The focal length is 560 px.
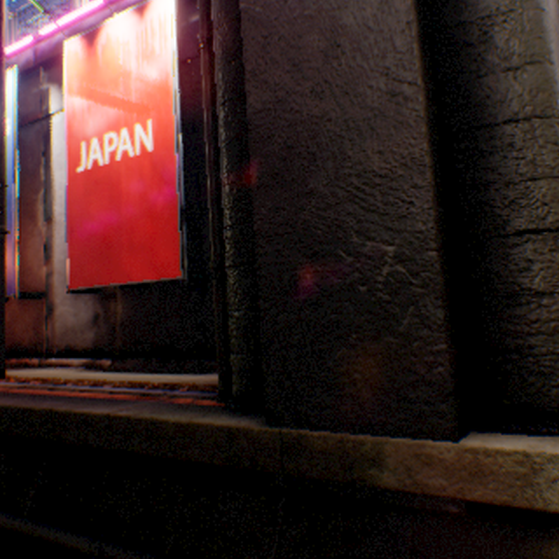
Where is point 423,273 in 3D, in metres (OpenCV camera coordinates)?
(0.98, -0.06, 3.83)

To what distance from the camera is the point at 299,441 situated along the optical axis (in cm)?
435

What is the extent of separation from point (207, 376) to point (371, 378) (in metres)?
3.99

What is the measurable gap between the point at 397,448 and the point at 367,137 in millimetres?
2179

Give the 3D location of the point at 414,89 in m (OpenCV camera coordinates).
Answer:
(0.95, -1.35, 3.82)

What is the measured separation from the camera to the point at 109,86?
8.77m

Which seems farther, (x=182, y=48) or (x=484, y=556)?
(x=182, y=48)

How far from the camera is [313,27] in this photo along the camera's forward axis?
14.0ft

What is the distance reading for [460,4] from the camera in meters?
3.99

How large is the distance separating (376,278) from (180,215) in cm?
452

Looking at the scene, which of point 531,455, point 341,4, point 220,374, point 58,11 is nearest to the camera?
point 531,455

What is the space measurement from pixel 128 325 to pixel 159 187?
2.63m

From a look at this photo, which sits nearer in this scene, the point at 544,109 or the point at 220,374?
the point at 544,109

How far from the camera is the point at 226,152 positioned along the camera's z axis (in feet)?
17.5

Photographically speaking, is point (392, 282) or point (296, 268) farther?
point (296, 268)

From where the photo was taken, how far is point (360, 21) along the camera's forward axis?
4.03m

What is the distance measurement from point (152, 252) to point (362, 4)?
515 centimetres

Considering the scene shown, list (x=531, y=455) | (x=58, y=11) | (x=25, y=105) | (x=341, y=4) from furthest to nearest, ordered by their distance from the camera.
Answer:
(x=58, y=11), (x=25, y=105), (x=341, y=4), (x=531, y=455)

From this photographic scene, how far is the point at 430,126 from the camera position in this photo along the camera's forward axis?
155 inches

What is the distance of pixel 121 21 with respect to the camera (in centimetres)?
860

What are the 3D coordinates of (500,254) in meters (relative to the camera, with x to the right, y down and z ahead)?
(1.54, -0.20, 3.91)

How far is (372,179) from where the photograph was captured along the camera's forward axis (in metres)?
4.02

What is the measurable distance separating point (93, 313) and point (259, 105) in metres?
6.62
